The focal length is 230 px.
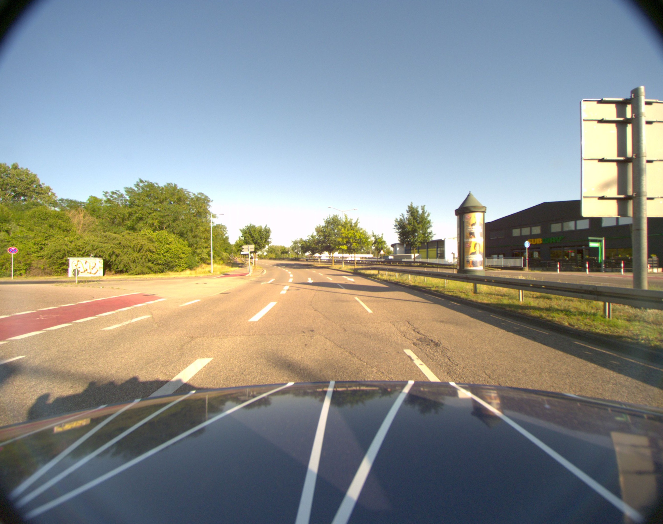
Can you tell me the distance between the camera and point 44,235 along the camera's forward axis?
2709cm

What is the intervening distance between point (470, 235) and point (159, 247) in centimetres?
3352

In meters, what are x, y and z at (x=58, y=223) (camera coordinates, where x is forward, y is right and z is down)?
(29.15, -34.29, -5.10)

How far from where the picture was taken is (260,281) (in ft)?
65.2

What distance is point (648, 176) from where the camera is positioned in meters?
5.98

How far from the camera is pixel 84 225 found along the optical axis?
39.3 metres

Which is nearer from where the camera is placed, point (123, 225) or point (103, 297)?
point (103, 297)

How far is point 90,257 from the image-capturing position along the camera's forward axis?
2673cm

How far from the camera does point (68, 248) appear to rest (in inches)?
986

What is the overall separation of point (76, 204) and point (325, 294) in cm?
7351

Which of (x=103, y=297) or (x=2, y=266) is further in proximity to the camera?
(x=2, y=266)

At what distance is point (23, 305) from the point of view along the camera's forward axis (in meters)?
9.41

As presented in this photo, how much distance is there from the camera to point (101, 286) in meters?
16.7

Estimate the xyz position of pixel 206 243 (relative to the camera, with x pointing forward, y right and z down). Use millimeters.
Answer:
(39502, -21466, -3615)

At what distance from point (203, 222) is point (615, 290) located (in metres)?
49.3

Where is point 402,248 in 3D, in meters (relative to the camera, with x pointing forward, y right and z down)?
(63.09, 18.80, -4.42)

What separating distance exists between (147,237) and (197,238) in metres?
9.34

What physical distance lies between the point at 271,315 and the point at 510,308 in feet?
23.4

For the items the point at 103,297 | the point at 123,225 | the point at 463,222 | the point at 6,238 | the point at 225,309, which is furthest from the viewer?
the point at 123,225

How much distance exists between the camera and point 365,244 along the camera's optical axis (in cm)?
3331

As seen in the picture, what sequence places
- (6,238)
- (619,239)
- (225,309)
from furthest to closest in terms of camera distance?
1. (6,238)
2. (619,239)
3. (225,309)

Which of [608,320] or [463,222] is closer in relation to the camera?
[608,320]

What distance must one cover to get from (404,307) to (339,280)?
11.2 meters
